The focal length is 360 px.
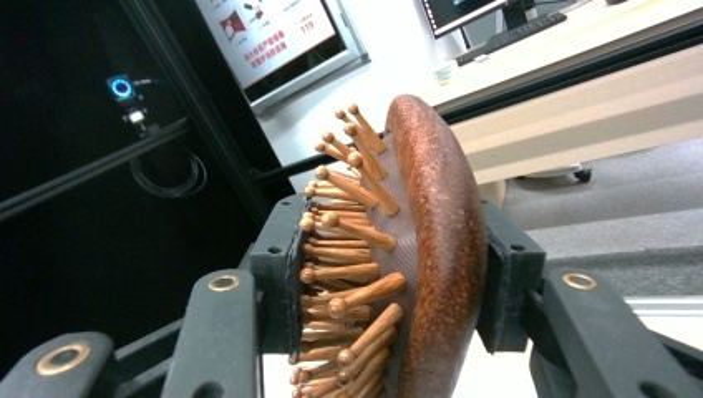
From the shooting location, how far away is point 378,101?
4.401ft

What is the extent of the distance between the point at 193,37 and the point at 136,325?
104.6cm

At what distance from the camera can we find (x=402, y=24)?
1.311 m

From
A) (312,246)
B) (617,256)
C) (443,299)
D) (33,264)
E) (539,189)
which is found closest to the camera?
(443,299)

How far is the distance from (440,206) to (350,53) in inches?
52.04

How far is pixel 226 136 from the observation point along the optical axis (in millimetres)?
1436

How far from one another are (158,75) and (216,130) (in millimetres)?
296

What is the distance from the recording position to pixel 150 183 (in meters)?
1.334

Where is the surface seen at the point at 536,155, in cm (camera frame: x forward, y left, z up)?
(124.3, -64.4, 15.1)

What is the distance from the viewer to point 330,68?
4.422 feet

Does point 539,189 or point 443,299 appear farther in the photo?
point 539,189

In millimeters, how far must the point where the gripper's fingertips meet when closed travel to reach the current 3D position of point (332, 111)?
1392

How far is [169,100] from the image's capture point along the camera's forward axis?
1.389 meters

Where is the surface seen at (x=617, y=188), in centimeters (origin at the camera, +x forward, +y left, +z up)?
(150.1, -112.1, 4.4)

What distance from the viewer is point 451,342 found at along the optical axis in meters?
0.069

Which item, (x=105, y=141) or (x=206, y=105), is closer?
(x=105, y=141)

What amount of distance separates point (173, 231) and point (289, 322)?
4.779ft

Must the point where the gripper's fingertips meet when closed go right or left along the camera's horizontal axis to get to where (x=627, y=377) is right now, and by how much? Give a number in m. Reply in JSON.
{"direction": "right", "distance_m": 0.032}

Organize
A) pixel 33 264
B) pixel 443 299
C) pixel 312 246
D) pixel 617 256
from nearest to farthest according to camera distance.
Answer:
pixel 443 299
pixel 312 246
pixel 33 264
pixel 617 256

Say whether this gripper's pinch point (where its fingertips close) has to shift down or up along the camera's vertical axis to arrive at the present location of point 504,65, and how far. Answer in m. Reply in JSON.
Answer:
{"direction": "up", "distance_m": 0.405}

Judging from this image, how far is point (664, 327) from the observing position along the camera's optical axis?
332mm

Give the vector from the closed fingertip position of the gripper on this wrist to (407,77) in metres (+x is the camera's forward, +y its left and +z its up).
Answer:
(1.145, -0.189, 0.431)

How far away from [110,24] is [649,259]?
1980 millimetres

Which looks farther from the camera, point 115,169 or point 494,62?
point 115,169

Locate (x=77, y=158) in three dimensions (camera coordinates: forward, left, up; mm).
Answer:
(1168, 893, 132)

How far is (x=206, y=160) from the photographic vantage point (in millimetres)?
1479

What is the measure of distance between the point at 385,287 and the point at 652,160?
197.6cm
